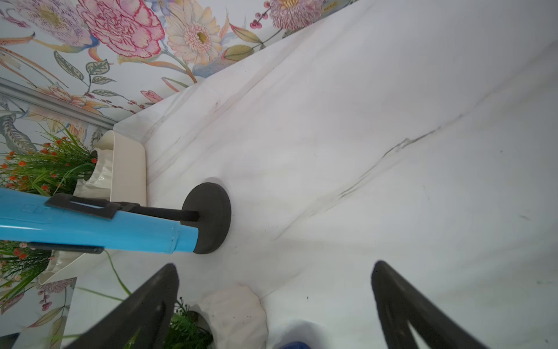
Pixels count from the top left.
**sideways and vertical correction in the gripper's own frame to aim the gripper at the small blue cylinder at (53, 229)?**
17.5 cm left and 2.3 cm down

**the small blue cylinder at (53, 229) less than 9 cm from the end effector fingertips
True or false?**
False

